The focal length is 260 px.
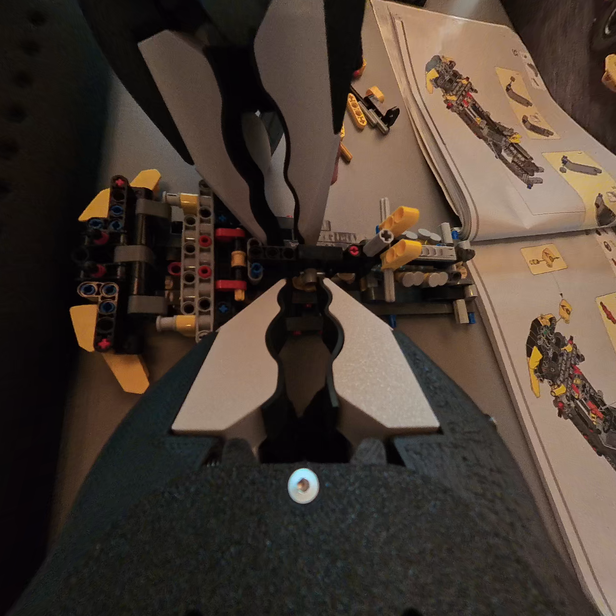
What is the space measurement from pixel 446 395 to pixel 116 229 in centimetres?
15.5

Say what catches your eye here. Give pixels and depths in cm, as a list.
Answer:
- open instruction booklet (500, 133): 24.4 cm

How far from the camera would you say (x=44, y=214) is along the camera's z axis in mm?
124

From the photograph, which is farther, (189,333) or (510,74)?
(510,74)

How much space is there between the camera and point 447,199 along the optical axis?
20.7 centimetres

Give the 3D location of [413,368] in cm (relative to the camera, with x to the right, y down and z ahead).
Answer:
(3.3, 1.9, 8.0)

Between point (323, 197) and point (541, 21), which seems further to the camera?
point (541, 21)

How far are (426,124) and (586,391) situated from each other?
250 millimetres

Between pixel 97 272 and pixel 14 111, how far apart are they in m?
0.098

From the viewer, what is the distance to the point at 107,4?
8.5 centimetres

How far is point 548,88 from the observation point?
28.9 centimetres

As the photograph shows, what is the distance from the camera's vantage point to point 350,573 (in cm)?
4.0

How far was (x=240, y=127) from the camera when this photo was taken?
0.118m

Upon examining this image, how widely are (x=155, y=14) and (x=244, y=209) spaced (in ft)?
0.220

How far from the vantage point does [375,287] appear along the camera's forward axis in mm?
151

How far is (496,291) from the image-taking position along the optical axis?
198mm

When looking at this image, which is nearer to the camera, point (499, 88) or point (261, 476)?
point (261, 476)

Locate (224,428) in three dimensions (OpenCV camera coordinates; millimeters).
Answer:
(-21, 30, 63)
